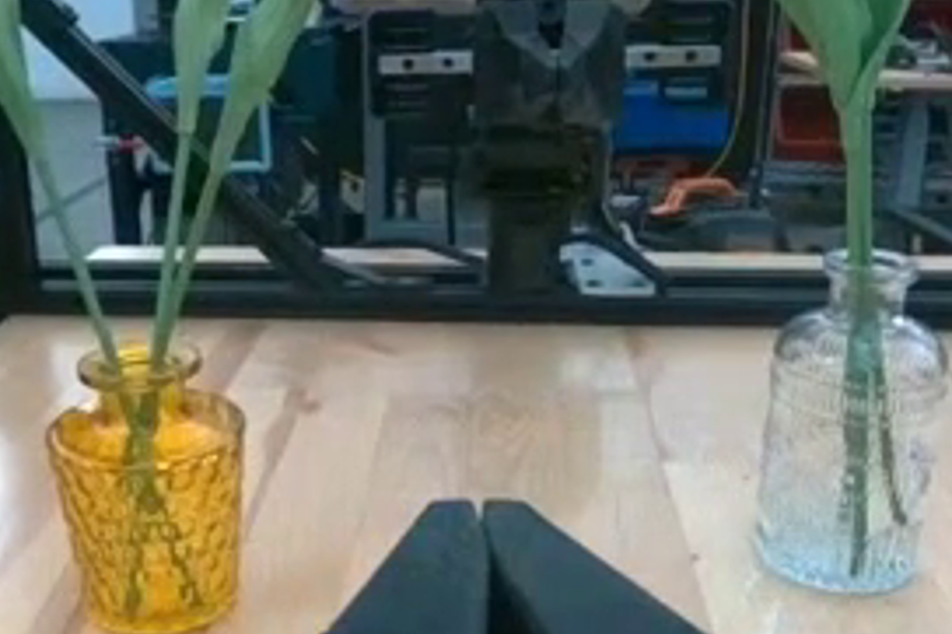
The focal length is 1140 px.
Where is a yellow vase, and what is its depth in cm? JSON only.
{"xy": [148, 450], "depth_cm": 40.2}
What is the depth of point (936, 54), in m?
3.086
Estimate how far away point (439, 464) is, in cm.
55.0
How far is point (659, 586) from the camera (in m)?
0.441
